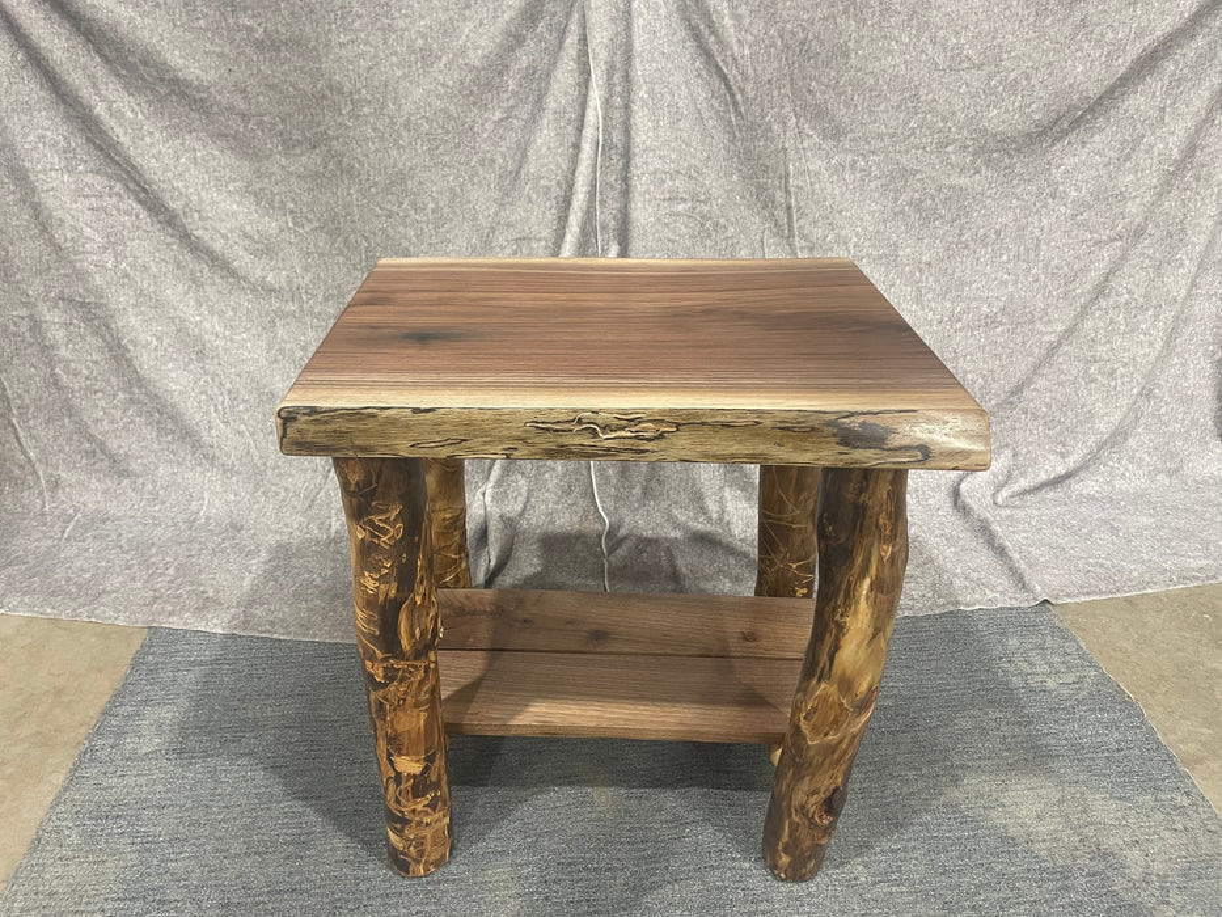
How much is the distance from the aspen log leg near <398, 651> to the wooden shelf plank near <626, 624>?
About 0.33 m apart.
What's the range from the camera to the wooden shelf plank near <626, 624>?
1.41 m.
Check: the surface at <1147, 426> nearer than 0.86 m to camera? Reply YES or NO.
NO
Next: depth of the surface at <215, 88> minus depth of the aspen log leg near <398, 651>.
0.46 m, approximately.
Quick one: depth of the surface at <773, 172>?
The depth is 1.68 m.
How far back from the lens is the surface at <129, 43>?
I'd estimate 1.59 m.
